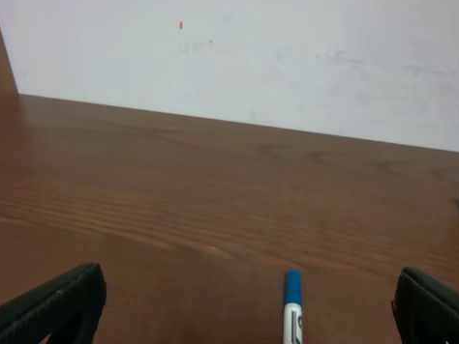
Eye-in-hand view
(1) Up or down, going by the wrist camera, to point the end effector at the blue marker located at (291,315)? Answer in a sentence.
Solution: Go down.
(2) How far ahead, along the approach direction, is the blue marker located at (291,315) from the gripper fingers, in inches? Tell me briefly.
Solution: 4.2 inches from the fingertips.
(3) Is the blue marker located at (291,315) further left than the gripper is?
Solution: No
